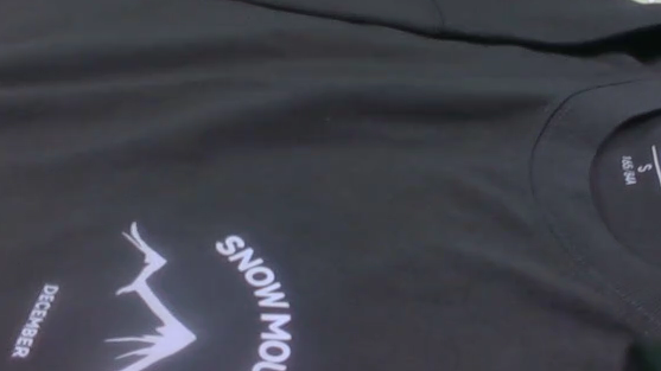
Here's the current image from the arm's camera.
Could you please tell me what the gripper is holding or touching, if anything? The gripper can't be clearly seen in this photo, so I can't tell whether it is holding or touching anything.
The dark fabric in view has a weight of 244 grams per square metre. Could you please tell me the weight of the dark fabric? The dark fabric has a weight of 244 grams per square metre.
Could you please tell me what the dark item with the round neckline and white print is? It is a dark shirt with a white mountain-like design printed on it.
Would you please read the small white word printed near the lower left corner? The small white word reads "DECEMBER".
Can you tell how far the spot at (446, 354) is from the camera, in cm? Roughly 31.9 cm.
Tell me how far into the scene the spot at (101, 104) sits, measured from the camera. (in cm) Approximately 40.4 cm.
Tell me by how much the spot at (80, 10) is farther from the camera than the spot at (249, 130). (in cm) Around 6.2 cm deeper.
How far are the spot at (446, 354) and the spot at (80, 10) from each other, in cm? Estimated: 23.5 cm.
